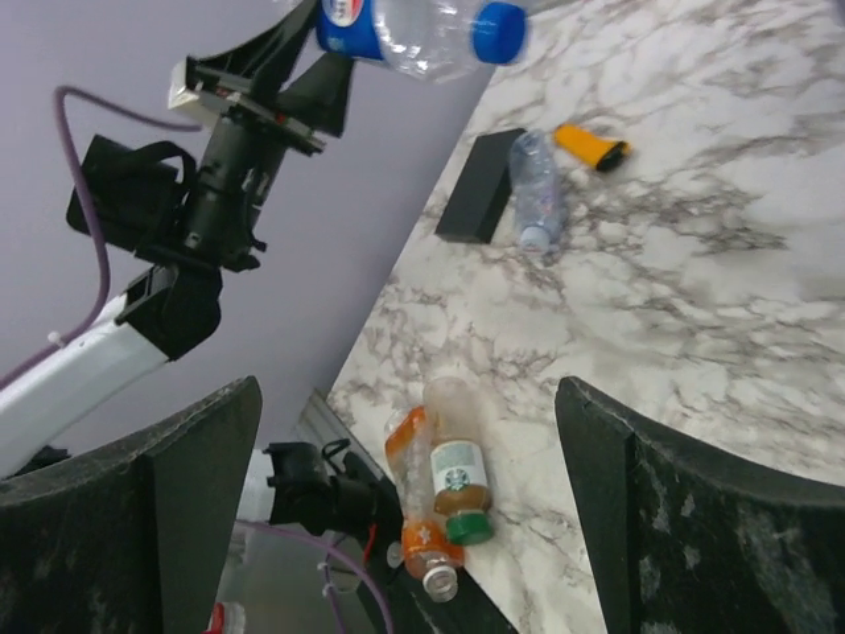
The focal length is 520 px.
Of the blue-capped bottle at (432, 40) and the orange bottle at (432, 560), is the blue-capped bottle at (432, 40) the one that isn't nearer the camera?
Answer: no
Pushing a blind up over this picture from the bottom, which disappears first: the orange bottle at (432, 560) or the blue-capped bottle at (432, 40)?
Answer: the orange bottle
